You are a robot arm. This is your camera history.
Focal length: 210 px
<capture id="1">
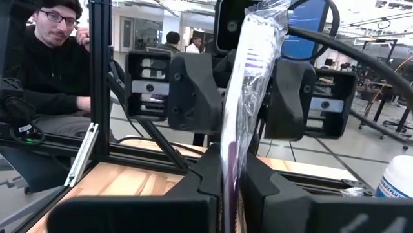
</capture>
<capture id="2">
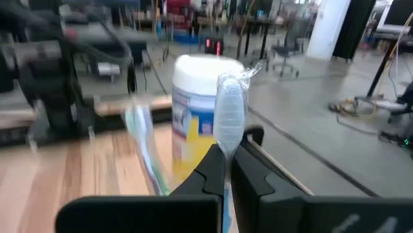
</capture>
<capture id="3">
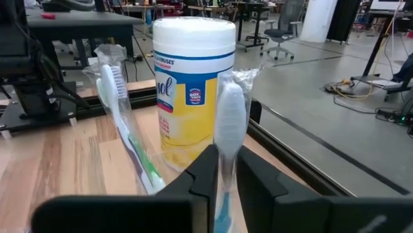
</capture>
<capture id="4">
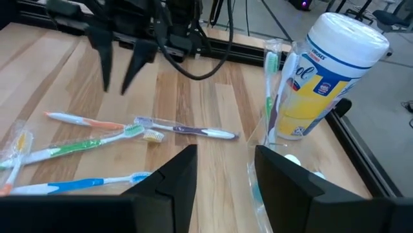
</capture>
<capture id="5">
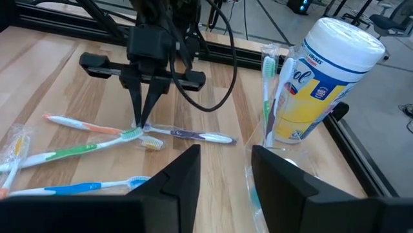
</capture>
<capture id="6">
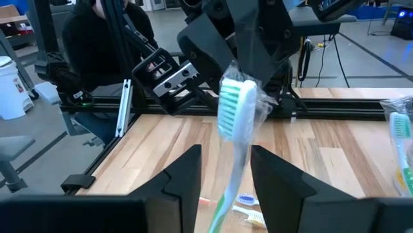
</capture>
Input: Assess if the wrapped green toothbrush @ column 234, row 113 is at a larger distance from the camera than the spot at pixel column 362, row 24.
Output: no
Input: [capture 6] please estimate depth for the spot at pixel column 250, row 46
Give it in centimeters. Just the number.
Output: 10.6
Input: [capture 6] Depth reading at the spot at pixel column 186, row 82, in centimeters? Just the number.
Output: 18.3
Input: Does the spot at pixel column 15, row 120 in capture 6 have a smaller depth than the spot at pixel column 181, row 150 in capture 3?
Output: no
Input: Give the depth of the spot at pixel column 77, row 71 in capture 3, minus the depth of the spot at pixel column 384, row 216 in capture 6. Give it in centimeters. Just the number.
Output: 313.3
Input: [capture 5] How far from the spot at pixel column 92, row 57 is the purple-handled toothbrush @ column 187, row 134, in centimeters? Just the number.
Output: 18.7
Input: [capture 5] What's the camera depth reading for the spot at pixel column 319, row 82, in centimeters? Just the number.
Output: 31.9
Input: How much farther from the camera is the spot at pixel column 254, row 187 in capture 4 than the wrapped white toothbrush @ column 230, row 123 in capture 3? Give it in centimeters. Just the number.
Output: 23.4
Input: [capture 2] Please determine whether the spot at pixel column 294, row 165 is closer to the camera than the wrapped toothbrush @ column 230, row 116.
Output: no
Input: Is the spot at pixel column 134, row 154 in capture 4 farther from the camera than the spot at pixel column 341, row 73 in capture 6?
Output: no
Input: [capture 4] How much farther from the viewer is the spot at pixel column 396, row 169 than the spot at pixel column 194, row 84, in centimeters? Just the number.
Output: 126.6
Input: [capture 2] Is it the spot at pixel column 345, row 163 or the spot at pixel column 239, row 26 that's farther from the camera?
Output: spot at pixel column 239, row 26
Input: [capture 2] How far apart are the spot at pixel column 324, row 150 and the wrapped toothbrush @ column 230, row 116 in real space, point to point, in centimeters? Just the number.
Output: 224.7
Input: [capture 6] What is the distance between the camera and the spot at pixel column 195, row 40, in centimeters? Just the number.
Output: 14.0
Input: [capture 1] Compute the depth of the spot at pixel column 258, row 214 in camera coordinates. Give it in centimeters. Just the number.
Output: 6.2
